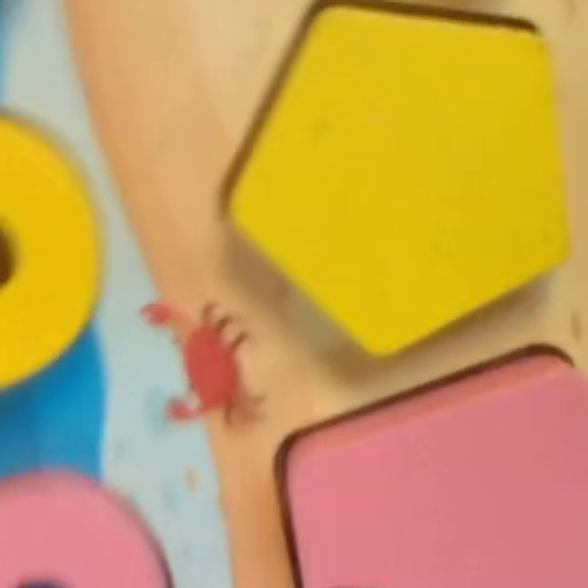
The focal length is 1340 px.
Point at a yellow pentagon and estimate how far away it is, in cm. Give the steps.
Location: (397, 179)
Opposite edges: (378, 353), (429, 11)
Span in the image = sqrt((429 - 378)**2 + (353 - 11)**2) = 346 px
Actual span ~ 3.4 cm
Depth = focal length * actual span / span in the image = 1340 * 3.4 / 346 = 13.2 cm
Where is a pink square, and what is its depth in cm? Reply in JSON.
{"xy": [450, 498], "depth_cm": 14.2}
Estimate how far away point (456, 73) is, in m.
0.133
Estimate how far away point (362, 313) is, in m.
0.139
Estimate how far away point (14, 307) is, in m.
0.138
